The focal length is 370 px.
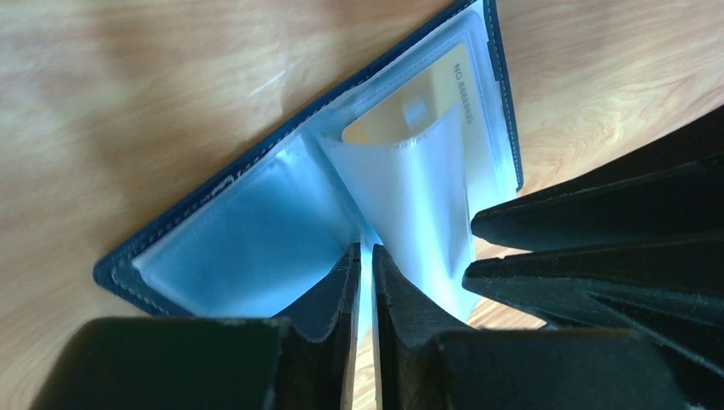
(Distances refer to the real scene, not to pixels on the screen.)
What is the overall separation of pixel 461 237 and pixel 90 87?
0.387 ft

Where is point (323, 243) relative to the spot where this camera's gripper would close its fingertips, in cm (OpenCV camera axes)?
(-1.5, -0.4, -1.3)

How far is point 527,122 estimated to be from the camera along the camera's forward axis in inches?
7.04

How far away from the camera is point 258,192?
117mm

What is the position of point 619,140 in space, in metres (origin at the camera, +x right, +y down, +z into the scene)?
(0.162, -0.044, 0.236)

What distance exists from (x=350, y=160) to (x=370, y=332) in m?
0.109

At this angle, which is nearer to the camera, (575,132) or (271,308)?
(271,308)

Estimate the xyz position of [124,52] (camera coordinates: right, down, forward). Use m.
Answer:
(-0.058, -0.037, 0.087)

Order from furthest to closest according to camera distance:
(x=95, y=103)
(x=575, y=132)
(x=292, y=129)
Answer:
(x=575, y=132) > (x=292, y=129) > (x=95, y=103)

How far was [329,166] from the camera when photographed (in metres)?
0.126

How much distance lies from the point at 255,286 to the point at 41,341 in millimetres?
62

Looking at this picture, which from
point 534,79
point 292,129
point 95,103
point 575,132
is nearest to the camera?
point 95,103

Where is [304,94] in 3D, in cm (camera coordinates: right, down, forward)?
(-2.0, -3.6, 11.5)

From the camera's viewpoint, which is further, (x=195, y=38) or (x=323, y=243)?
(x=323, y=243)

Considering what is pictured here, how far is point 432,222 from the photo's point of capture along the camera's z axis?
0.122 m

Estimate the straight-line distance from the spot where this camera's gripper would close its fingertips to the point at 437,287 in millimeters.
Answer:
32

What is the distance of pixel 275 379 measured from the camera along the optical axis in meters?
0.032

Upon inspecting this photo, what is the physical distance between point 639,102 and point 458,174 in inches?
6.97

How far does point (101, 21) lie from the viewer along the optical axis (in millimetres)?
83

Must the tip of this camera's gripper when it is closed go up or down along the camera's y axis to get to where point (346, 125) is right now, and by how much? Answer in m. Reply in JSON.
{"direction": "up", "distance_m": 0.044}

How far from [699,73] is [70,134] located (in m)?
0.352

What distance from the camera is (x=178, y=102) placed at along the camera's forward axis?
0.321 feet

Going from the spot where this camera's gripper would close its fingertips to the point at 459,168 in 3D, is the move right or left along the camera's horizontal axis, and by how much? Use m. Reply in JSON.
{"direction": "right", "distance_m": 0.034}

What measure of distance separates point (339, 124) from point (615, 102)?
0.601ft

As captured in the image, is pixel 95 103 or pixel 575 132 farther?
pixel 575 132

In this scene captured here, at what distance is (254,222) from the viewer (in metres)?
0.120

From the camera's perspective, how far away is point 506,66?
154 millimetres
